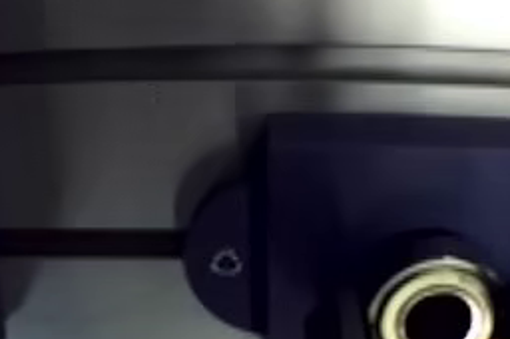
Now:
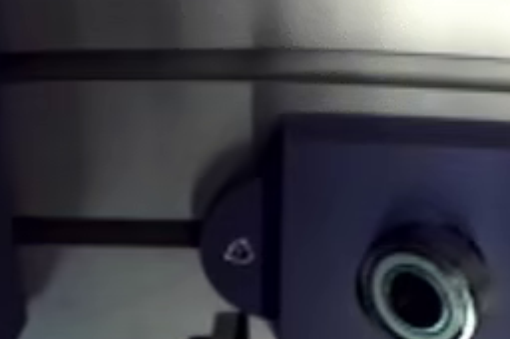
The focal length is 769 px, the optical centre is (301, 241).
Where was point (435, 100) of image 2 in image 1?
[433, 97]
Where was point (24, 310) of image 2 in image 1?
[2, 326]
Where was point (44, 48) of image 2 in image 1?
[14, 50]
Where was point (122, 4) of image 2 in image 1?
[94, 1]
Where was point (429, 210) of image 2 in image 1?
[427, 216]
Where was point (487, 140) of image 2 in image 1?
[489, 139]
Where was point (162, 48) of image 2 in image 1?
[139, 47]
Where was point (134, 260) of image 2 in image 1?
[116, 273]
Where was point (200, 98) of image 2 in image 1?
[179, 99]
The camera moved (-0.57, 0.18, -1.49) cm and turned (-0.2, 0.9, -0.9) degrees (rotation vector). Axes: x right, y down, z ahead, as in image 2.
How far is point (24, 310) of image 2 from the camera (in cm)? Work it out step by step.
Match in image 1: (2, 326)
Lens distortion: too large to triangulate
Estimated depth: about 22.2 cm
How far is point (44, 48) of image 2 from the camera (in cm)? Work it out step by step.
Match in image 1: (14, 50)
Lens distortion: too large to triangulate
Estimated depth: about 19.4 cm
